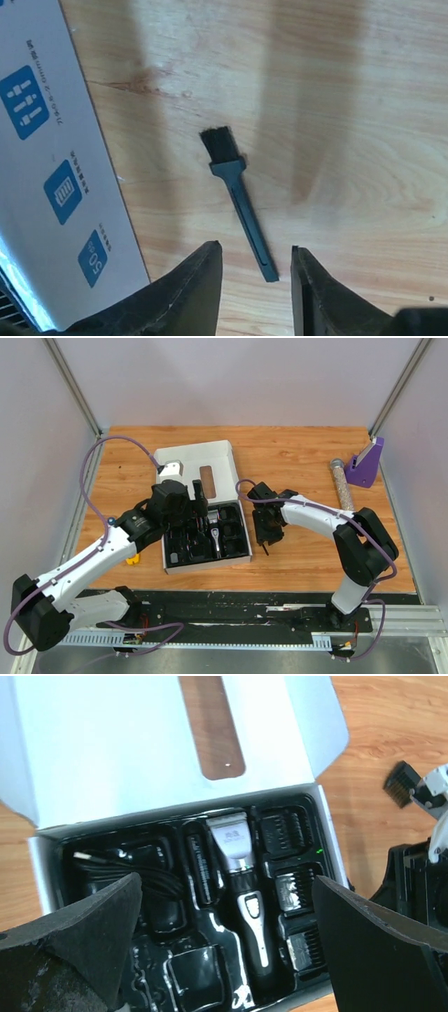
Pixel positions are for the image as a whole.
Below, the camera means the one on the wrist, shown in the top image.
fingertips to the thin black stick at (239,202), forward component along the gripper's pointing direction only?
1.9cm
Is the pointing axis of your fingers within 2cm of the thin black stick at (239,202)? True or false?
true
